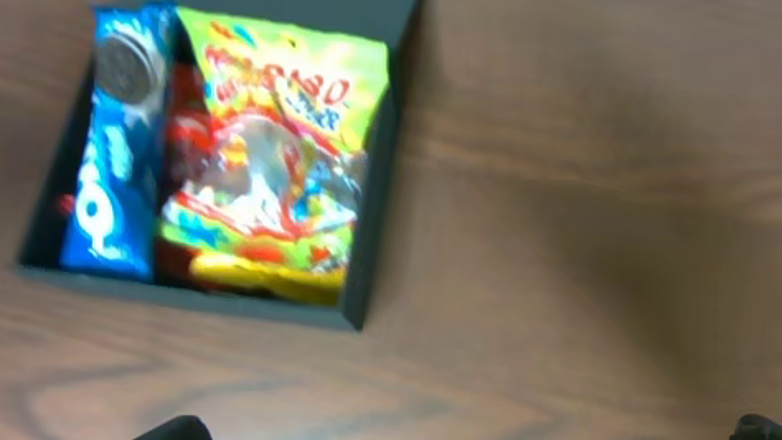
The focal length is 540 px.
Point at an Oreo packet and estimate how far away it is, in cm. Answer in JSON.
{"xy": [108, 248], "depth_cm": 31.2}
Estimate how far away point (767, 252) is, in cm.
42.2
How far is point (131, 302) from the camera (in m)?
0.383
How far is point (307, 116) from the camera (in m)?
0.352
